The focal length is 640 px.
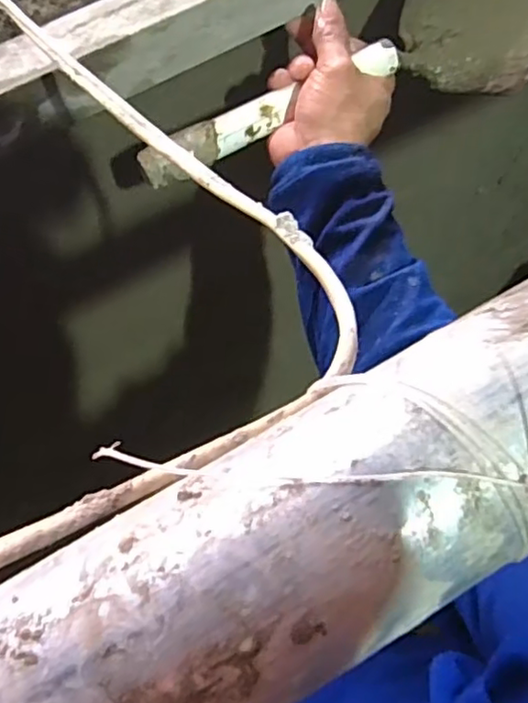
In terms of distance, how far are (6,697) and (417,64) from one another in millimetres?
468

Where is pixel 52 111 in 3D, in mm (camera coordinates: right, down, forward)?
(-134, -153, 396)

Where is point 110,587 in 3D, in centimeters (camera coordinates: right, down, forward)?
(-2.6, 4.0, 11.3)

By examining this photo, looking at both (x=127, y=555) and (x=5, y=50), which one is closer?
(x=127, y=555)

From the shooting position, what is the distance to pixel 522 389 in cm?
11.9

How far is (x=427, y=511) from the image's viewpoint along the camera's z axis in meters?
0.11

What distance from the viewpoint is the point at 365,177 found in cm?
38.9

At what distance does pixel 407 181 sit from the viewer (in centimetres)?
87.1

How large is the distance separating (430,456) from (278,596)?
36 mm

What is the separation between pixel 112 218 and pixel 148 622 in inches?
19.96

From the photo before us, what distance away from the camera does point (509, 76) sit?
0.46 metres

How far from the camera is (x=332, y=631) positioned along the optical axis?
0.11m

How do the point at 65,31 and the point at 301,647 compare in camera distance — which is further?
the point at 65,31

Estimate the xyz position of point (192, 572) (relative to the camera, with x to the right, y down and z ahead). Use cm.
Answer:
(-1.2, 3.7, 11.1)

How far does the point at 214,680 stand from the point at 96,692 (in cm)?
1.9

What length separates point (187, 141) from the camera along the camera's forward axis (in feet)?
1.35

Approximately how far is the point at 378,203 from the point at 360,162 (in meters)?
0.03

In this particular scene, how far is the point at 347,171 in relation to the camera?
0.38 metres

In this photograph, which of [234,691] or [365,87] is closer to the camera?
[234,691]

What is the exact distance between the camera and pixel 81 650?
108 mm

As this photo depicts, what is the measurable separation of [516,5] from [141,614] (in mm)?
528
